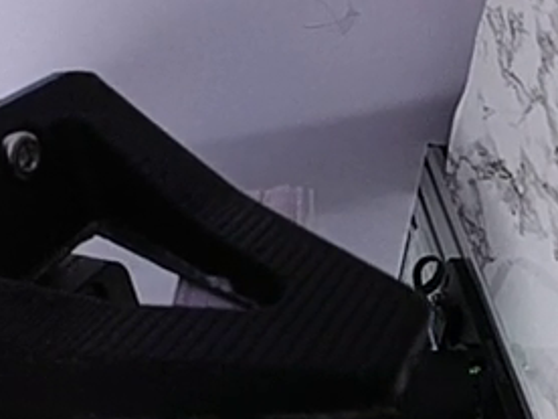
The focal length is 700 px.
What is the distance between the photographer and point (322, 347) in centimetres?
6.6

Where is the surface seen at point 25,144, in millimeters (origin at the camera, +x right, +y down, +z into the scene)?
(-37, -9, 97)

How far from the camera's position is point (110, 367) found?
6.6 centimetres

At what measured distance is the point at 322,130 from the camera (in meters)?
0.546

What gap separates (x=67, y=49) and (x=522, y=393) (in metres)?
0.390

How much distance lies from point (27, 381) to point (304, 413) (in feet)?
0.096

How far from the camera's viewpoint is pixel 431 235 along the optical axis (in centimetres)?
53.1

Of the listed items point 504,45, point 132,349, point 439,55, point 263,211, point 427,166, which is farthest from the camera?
point 427,166

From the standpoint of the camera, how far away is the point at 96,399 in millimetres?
68

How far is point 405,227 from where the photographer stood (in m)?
0.610

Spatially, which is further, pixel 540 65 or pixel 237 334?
pixel 540 65

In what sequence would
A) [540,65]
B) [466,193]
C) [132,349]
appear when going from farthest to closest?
[466,193] > [540,65] > [132,349]

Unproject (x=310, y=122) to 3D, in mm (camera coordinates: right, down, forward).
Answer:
(24, -68, 541)

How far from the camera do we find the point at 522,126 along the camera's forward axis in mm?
365

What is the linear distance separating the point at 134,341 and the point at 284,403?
0.016 metres

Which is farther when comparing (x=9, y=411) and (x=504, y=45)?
(x=504, y=45)

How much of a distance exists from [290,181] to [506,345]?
256mm

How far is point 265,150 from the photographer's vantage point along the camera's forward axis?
556 mm

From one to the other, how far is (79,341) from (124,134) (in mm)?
41

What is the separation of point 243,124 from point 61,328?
479 millimetres

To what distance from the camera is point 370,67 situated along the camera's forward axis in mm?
509

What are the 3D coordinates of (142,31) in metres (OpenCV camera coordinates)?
(-0.101, -0.128, 0.491)

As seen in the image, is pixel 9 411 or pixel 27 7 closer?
pixel 9 411
